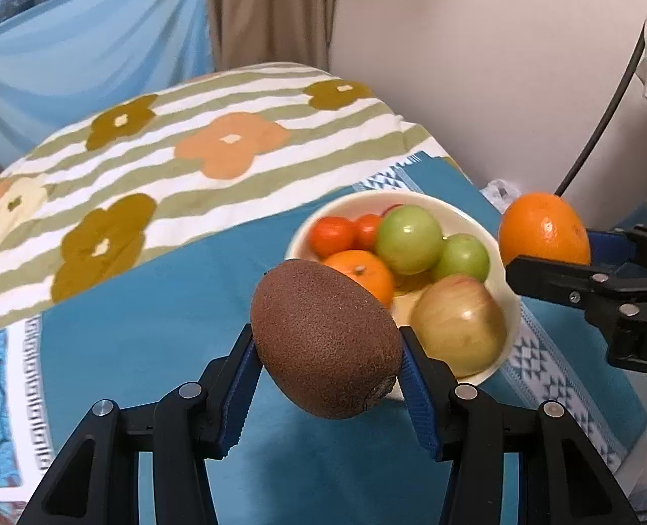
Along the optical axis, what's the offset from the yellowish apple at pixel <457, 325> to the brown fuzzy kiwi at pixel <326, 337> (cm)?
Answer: -7.8 cm
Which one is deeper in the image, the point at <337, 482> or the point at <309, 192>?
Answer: the point at <309, 192>
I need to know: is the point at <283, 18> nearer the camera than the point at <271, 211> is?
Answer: no
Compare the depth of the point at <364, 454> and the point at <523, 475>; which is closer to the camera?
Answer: the point at <523, 475>
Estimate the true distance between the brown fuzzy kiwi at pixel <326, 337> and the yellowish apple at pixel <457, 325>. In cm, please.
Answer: 11.2 cm
